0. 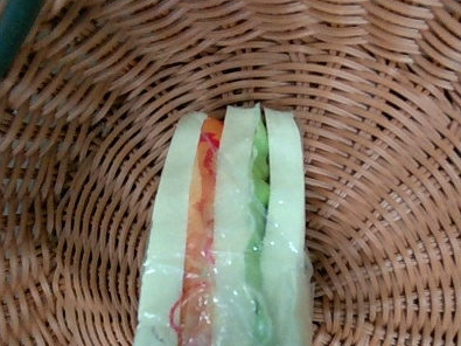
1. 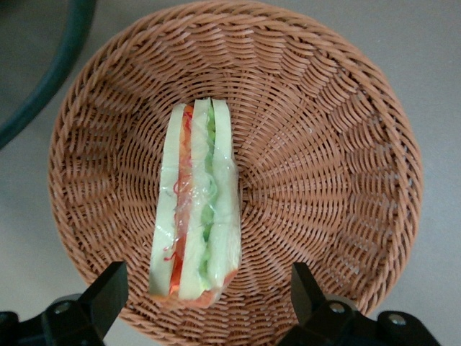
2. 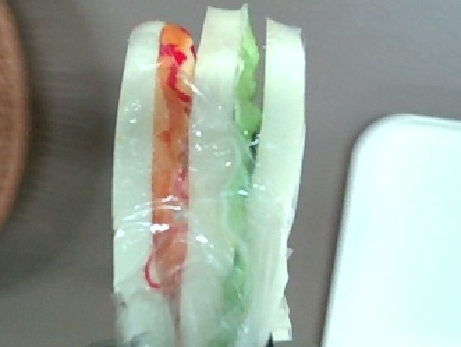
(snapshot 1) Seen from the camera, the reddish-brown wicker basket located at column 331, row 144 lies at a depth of 0.233 metres.
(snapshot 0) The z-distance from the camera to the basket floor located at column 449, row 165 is 0.172 metres.
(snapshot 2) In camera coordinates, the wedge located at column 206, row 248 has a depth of 0.124 metres.
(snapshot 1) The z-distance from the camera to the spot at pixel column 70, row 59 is 0.262 metres.
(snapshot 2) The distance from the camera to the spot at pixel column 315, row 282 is 0.383 metres.
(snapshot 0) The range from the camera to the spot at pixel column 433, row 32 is 0.154 metres.
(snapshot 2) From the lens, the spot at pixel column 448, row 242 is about 0.359 metres away.
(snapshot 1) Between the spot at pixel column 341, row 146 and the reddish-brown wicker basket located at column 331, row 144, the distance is 0.009 metres.
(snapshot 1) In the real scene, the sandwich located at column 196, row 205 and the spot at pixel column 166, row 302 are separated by 0.057 metres, point to point.
